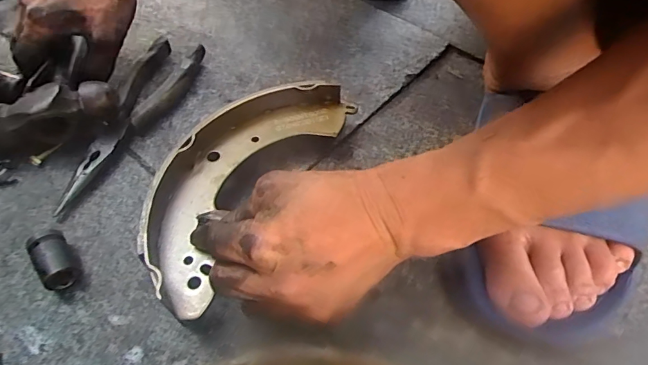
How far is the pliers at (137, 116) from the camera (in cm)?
38.3
